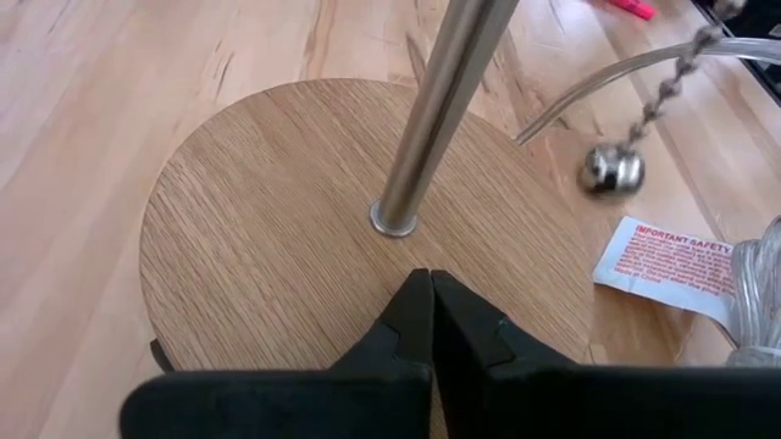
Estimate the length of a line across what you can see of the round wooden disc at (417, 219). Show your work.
Physical size ≈ 13.7 cm
Opposite edges: (142, 231), (572, 213)
Size in pixels = √((572 - 142)² + (231 - 213)²) = 430 px
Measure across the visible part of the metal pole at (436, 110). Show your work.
Physical size ≈ 1.1 cm
Opposite edges: (415, 101), (459, 121)
Size in pixels = √((459 - 415)² + (121 - 101)²) = 48 px
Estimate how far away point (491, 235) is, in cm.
13.0
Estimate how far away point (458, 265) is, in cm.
12.1
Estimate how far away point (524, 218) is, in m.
0.137
